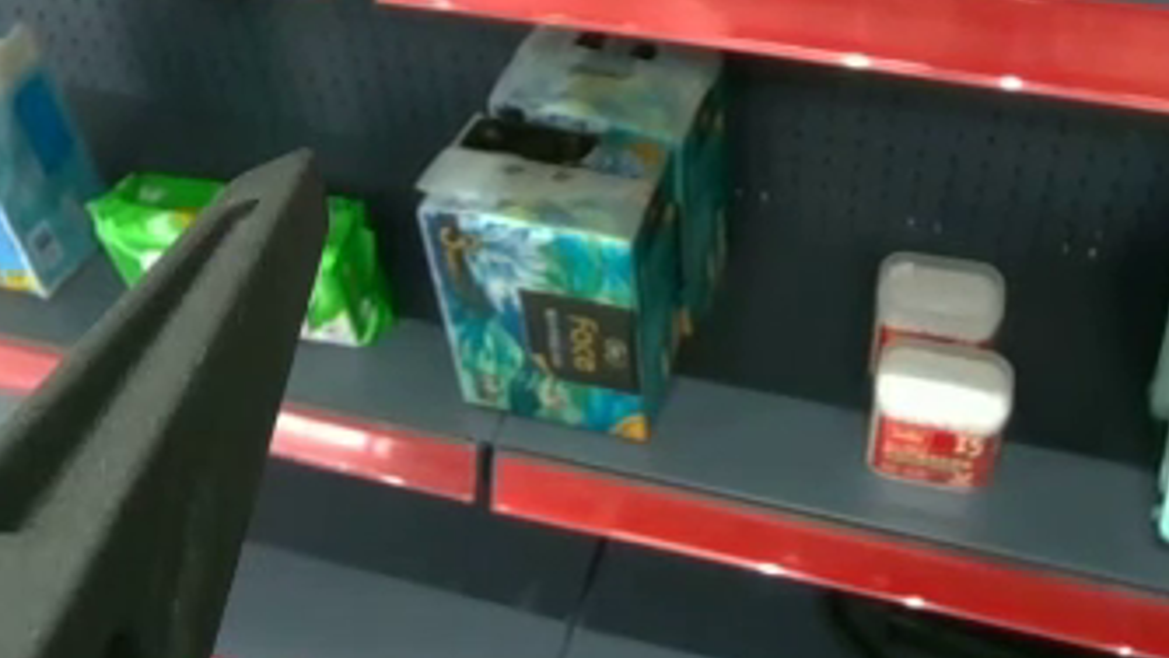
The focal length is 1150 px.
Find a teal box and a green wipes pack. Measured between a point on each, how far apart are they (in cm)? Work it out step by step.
Teal box: at (551, 218), depth ≈ 65.4 cm
Green wipes pack: at (145, 215), depth ≈ 77.3 cm
Gap in the image plane ≈ 28.9 cm
Depth gap = 77.3 - 65.4 = 11.9 cm
Distance = sqrt(gap in the image plane^2 + depth gap^2) = sqrt(28.9^2 + 11.9^2) = 31.3 cm
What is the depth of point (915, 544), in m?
0.717
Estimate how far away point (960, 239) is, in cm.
87.8
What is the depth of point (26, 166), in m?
0.800
